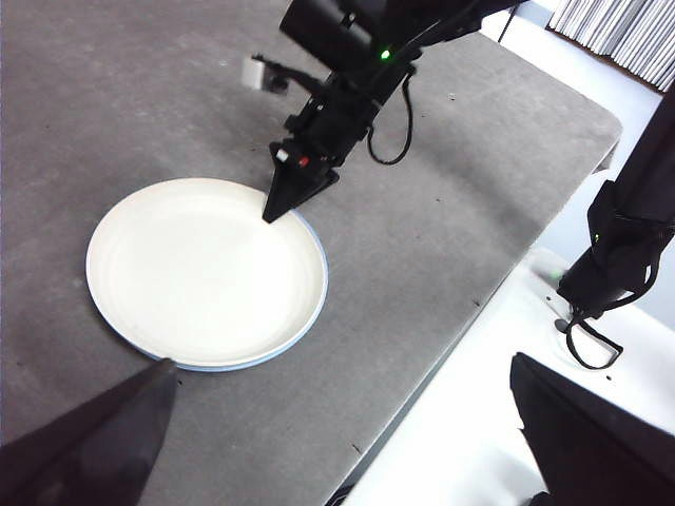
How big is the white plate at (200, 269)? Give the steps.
Actual size ≈ 22.1 cm
Edge pixels: (85, 275), (327, 275)
Size in pixels = 327 − 85 = 242 px
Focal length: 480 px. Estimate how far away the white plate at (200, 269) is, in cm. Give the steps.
Depth = focal length × actual size / size in pixels = 480 × 22.1 / 242 = 43.8 cm
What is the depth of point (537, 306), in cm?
55.3
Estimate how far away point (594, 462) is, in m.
0.087
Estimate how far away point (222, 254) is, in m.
0.488
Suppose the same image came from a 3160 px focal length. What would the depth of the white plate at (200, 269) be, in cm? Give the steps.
Depth = focal length × actual size / size in pixels = 3160 × 22.1 / 242 = 288.6 cm
